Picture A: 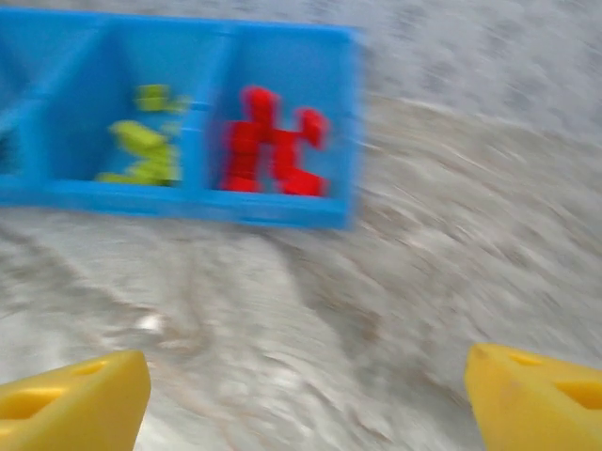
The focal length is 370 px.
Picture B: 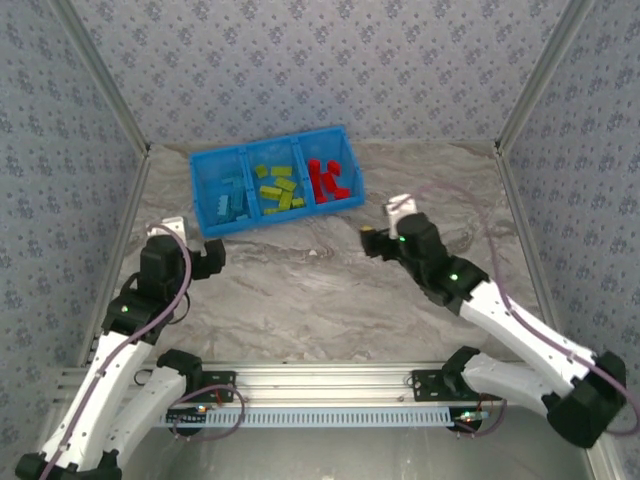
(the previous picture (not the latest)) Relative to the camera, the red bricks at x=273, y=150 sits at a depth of 0.44 metres.
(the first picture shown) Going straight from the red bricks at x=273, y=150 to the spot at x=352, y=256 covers 0.16 metres.
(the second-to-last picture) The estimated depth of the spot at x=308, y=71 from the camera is 0.46 metres.
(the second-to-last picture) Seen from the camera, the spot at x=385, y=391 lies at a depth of 0.30 metres.
